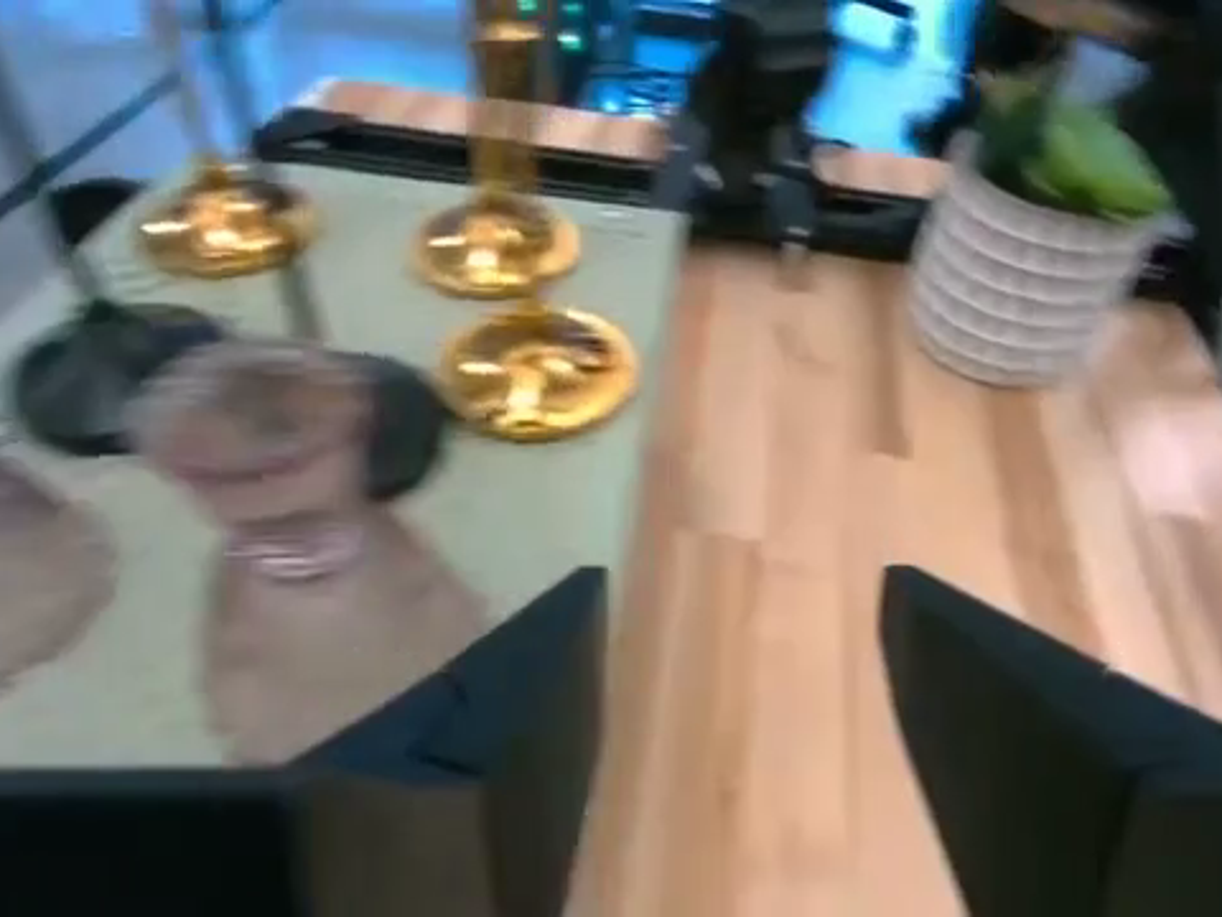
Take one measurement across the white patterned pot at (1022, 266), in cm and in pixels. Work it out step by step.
Physical size ≈ 12.7 cm
Edges: (922, 234), (1105, 318)
Size in the image = √((1105 − 922)² + (318 − 234)²) = 201 px
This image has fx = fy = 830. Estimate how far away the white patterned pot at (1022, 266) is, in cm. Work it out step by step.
Depth = focal length × physical size / size in the image = 830 × 12.7 / 201 = 52.4 cm
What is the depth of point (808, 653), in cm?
40.5
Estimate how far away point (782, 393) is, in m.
0.537
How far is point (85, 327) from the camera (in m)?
0.256
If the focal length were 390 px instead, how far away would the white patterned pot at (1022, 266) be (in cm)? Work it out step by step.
Depth = focal length × physical size / size in the image = 390 × 12.7 / 201 = 24.6 cm
